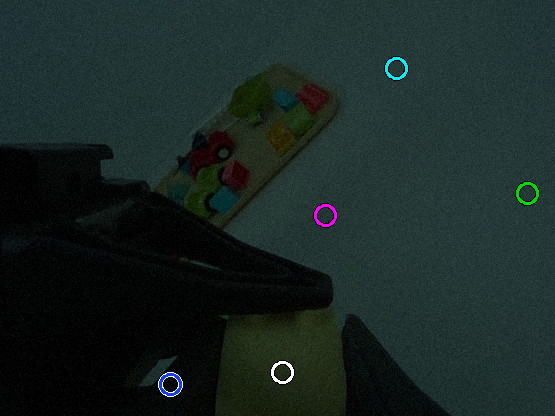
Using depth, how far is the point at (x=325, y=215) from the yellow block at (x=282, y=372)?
~301 mm
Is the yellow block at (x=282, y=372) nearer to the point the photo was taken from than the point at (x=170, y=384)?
no
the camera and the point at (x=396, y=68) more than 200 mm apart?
yes
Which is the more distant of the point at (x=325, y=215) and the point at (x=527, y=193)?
the point at (x=325, y=215)
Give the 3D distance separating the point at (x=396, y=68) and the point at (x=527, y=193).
~244 mm
